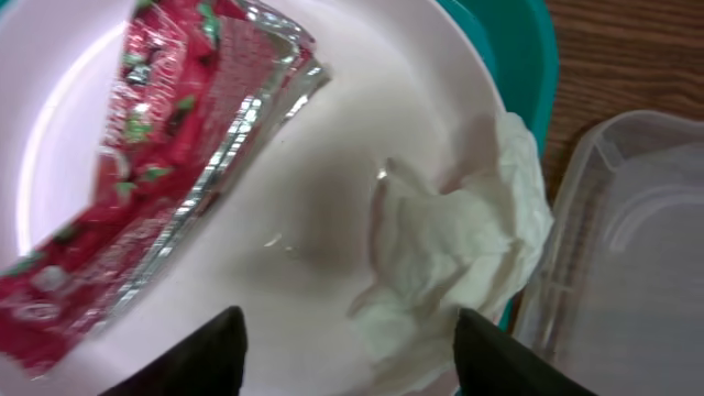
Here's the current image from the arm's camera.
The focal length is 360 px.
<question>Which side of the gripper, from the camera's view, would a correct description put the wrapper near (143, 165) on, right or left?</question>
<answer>left</answer>
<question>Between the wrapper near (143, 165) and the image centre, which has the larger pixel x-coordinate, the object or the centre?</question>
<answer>the centre</answer>
